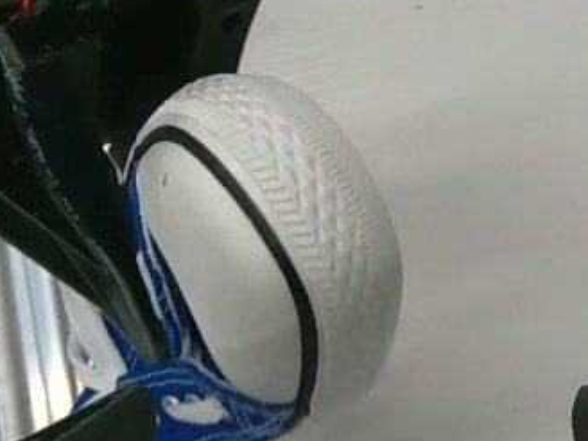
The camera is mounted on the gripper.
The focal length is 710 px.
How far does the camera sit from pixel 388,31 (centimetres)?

43.4 centimetres.

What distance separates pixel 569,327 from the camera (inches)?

14.6 inches.

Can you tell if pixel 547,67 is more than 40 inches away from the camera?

No.

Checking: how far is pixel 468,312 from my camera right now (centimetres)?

38.1 centimetres.

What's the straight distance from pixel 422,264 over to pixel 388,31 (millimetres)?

145 millimetres.

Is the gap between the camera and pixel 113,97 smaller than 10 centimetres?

No.

